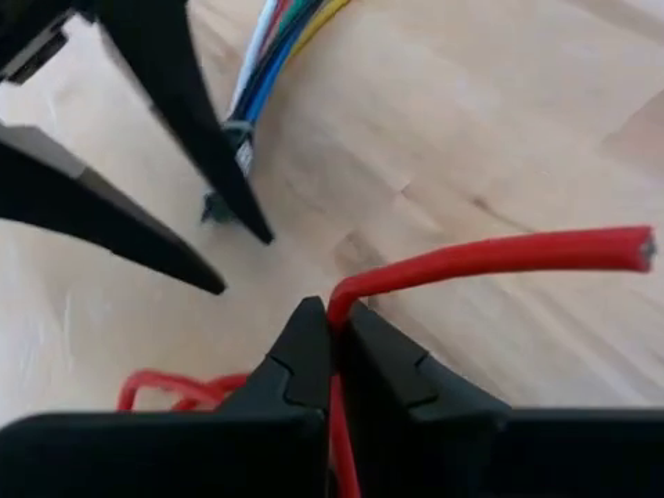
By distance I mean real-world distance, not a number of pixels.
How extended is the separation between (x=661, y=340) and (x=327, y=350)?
0.314 ft

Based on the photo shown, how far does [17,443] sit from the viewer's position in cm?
3.2

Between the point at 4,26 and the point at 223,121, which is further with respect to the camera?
the point at 223,121

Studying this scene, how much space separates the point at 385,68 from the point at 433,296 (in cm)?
9.4

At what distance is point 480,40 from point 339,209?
8.6cm

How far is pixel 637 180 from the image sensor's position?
141 mm

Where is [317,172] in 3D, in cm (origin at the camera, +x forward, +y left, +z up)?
(16.5, 0.6, 2.8)

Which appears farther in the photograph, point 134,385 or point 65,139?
point 65,139

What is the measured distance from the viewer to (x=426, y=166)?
0.157 meters

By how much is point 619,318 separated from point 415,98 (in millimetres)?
97

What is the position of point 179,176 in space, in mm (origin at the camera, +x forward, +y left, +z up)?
(177, 62, 29)

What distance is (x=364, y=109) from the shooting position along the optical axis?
0.564 feet

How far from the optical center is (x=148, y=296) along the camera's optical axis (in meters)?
0.158

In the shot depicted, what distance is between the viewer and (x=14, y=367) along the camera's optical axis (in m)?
0.157

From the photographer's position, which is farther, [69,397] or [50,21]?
[69,397]

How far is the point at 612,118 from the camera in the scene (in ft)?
0.494

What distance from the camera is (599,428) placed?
38mm
